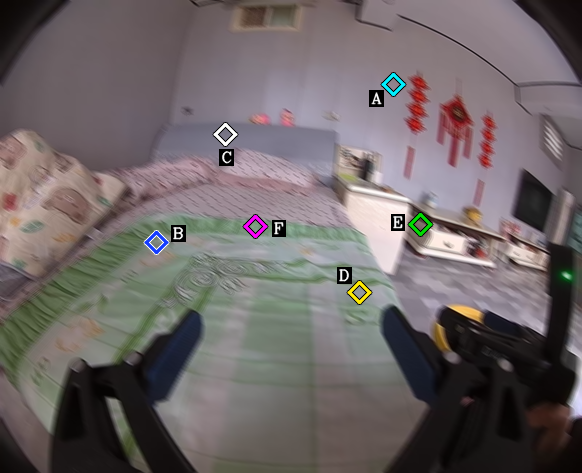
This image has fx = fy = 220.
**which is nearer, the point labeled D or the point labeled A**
the point labeled D

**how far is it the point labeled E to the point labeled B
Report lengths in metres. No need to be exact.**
2.2 m

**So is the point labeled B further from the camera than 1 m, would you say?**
nope

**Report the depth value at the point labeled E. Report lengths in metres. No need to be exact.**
2.0 m

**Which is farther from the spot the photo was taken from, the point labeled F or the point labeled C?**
the point labeled C

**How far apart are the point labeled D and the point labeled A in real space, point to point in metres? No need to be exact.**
2.6 m

